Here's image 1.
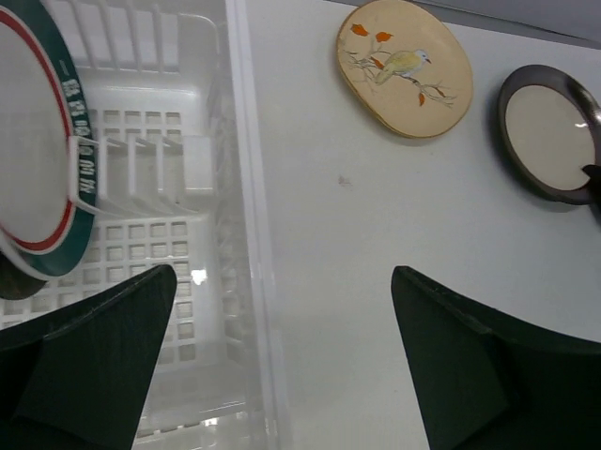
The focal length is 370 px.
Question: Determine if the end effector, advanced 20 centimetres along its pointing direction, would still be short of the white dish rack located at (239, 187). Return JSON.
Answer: {"value": false}

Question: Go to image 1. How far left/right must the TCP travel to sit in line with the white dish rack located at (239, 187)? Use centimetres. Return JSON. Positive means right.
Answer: {"right_cm": -3}

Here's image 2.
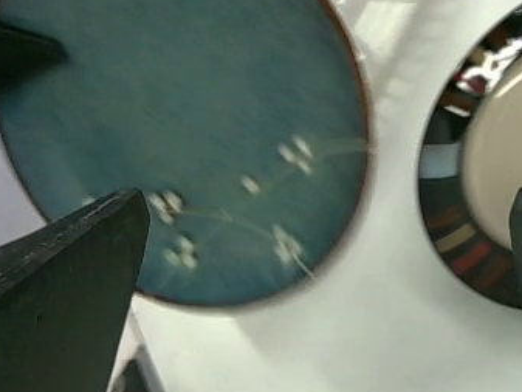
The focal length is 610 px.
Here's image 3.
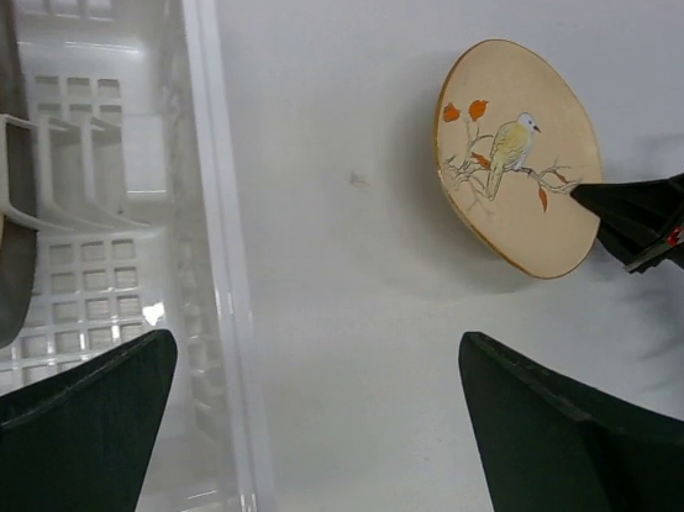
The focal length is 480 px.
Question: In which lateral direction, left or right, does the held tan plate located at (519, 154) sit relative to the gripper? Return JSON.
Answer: {"value": "right"}

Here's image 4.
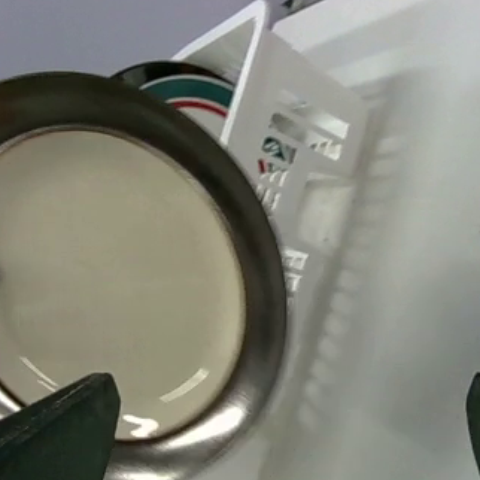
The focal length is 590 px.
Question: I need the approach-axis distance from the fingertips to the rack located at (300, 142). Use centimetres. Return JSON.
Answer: {"value_cm": 35}

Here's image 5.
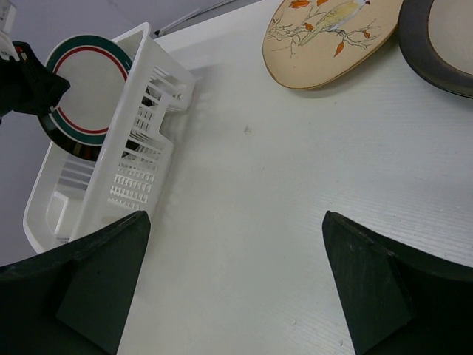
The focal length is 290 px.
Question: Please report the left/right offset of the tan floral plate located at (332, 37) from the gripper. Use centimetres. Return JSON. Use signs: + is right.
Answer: {"right_cm": 13}

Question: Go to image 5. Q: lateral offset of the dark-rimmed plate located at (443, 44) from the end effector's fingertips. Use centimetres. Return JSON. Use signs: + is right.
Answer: {"right_cm": 21}

